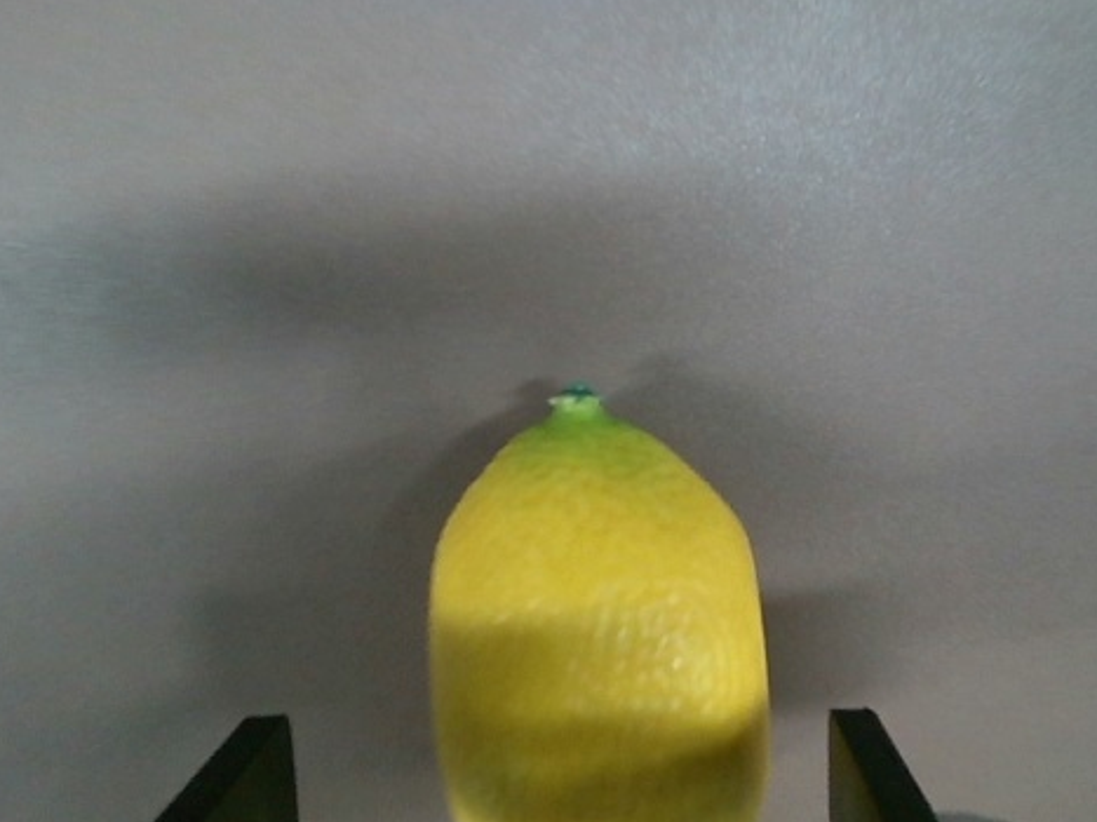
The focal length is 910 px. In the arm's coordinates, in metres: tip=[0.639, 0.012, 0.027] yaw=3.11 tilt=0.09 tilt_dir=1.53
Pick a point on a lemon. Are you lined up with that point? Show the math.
Lemon: pixel (602, 663)
Going straight down, the gripper lands at: (563, 724)
Error right in the picture ≈ 0.007 m
Error up in the picture ≈ 0.025 m
Picture right, in the arm's axes = (cos(yaw), sin(yaw)) = (cos(3.11), sin(3.11)) = (-1.000, 0.032)
Picture up, in the arm's axes = (-sin(yaw), cos(yaw)) = (-0.032, -1.000)
Move = error right × picture right + error up × picture up = 0.007 × (-1.000, 0.032) + 0.025 × (-0.032, -1.000) = (-0.008, -0.025) m
Goal = tip + move = (0.639, 0.012) + (-0.008, -0.025) = (0.631, -0.013) m
Length of the move = √((-0.008)² + (-0.025)²) = 0.026 m
Lined up (within 0.02 m)? 0.026 ≥ 0.02, so no
